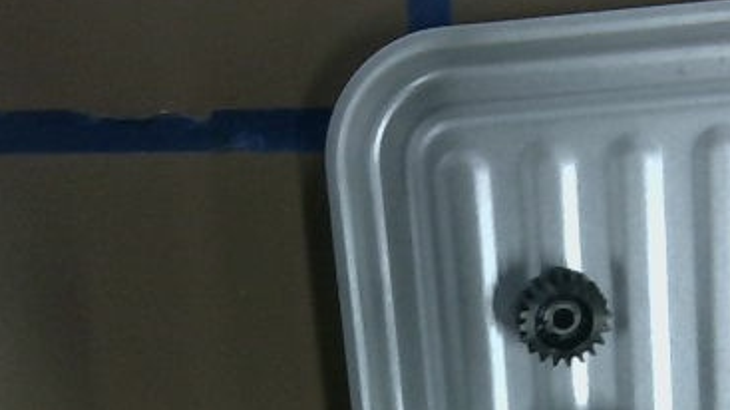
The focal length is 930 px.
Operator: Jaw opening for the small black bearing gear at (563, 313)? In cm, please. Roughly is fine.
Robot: 2
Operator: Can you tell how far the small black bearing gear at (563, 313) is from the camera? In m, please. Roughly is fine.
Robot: 0.22
